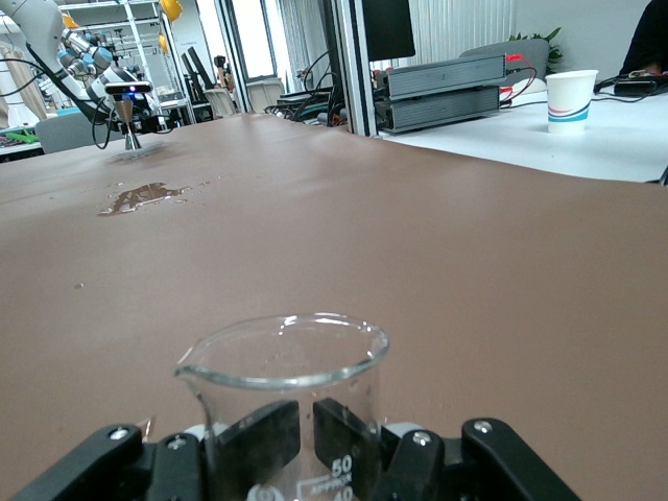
The direct distance between the paper cup seen at (571,99) and point (121,357) works out to 26.2 in.
In the comparison between the paper cup seen at (571,99) and point (381,434), the closer to the camera is point (381,434).
Measured from the camera, point (310,351) is 6.2 in away.
